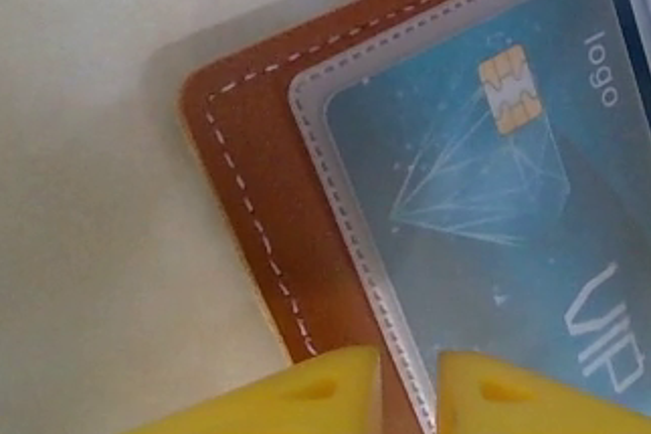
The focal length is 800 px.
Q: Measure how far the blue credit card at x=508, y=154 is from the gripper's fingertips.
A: 36 millimeters
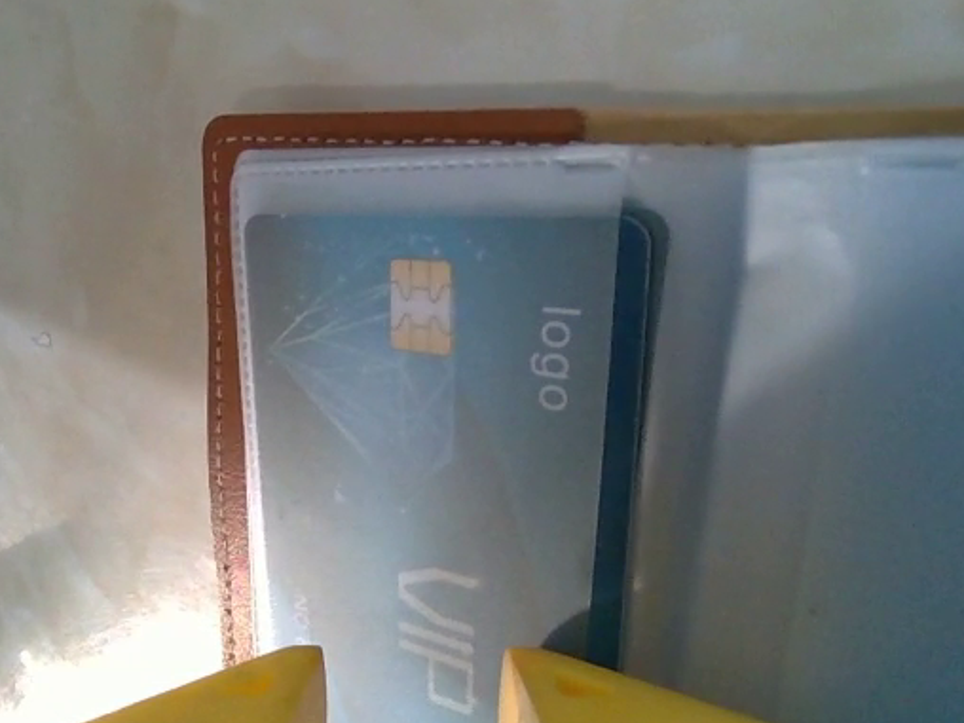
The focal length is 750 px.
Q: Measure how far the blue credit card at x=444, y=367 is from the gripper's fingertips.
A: 40 millimeters
